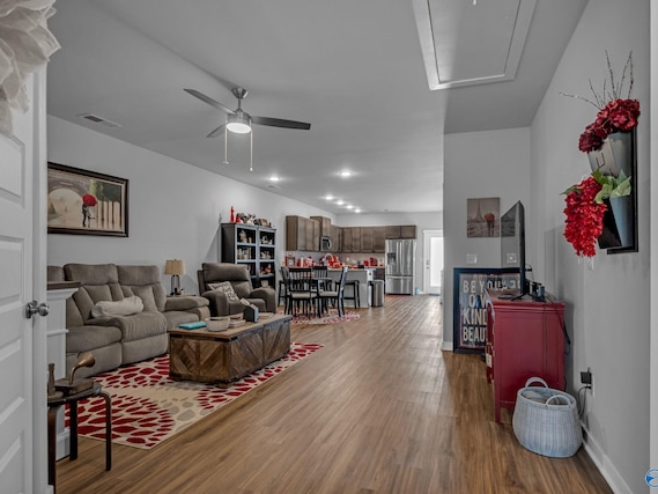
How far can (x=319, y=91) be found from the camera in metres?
3.59

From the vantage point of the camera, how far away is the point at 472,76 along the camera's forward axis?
3.16 meters

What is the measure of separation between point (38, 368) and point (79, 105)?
3613mm

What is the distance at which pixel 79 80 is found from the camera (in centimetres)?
345

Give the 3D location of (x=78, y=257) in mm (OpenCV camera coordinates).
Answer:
(-2972, 124, 4726)

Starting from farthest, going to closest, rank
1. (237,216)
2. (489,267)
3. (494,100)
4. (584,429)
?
1. (237,216)
2. (489,267)
3. (494,100)
4. (584,429)

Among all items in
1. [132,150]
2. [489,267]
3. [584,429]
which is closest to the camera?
[584,429]

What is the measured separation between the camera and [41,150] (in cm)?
137

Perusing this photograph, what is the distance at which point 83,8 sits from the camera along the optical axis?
8.09 ft

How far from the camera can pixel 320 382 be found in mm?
3555

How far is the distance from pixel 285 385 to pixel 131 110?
3.23 meters

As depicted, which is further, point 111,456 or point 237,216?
point 237,216

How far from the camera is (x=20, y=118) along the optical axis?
119cm

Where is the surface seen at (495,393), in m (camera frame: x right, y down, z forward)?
(1.17, 1.03, 2.66)

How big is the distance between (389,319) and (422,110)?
13.6 feet

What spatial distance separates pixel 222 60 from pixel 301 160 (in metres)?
3.11

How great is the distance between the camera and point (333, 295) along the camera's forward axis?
7.44 meters

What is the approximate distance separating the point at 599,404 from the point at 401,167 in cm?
486

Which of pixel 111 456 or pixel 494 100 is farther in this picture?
pixel 494 100

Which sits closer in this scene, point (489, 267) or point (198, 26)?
point (198, 26)

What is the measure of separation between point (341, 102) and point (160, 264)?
376 cm

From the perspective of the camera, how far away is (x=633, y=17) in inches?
65.3

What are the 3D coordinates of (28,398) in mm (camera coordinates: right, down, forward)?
(-945, 477, 1261)
